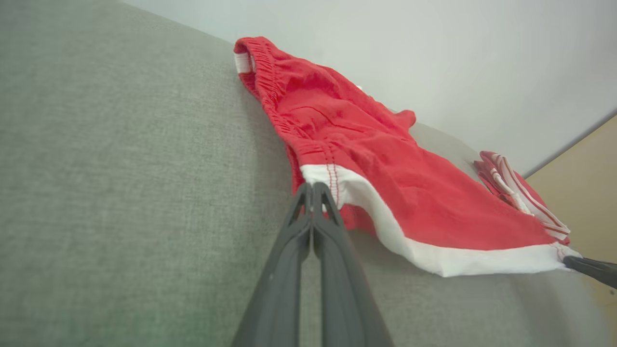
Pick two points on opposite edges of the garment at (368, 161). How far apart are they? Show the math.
Real size ≈ 34.4 cm
Edges: (237, 70), (527, 272)
Size in pixels = sqrt((527 - 237)^2 + (272 - 70)^2) = 353 px
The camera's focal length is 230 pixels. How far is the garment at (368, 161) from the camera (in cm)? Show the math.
Distance from the camera = focal length * real size / size in pixels = 230 * 34.4 / 353 = 22.4 cm
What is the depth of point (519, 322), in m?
0.22
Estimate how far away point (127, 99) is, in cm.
14.7
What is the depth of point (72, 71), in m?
0.14
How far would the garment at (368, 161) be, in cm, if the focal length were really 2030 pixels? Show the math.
Distance from the camera = focal length * real size / size in pixels = 2030 * 34.4 / 353 = 197.8 cm
